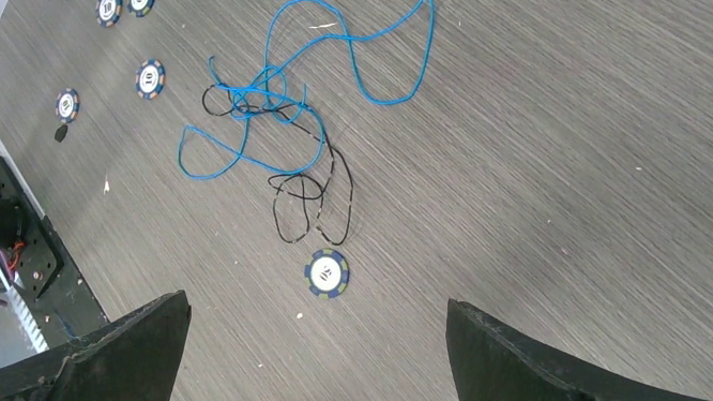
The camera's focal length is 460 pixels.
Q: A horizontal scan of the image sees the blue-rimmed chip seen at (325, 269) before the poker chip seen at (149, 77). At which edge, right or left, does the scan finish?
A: Left.
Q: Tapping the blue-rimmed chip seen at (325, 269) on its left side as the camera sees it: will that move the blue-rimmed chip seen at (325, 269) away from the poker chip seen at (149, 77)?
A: Yes.
